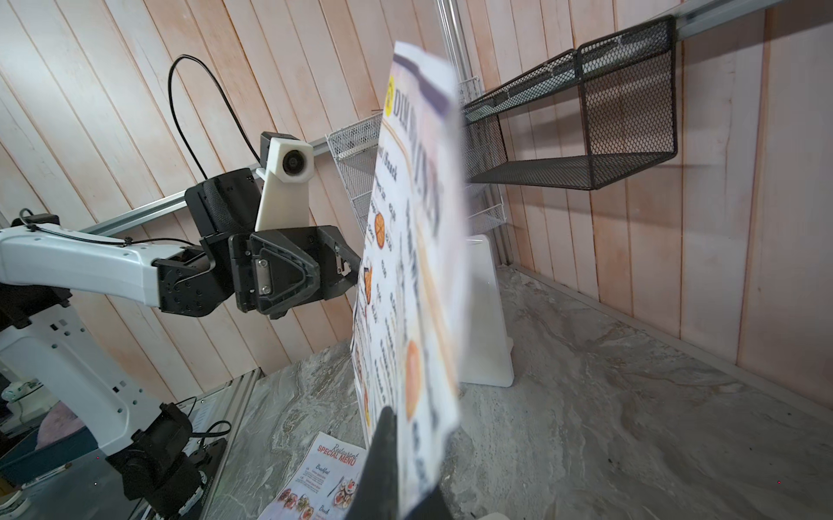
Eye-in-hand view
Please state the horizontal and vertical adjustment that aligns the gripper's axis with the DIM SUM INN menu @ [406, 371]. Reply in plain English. Move the gripper 0.0 inches right and 0.9 inches up.
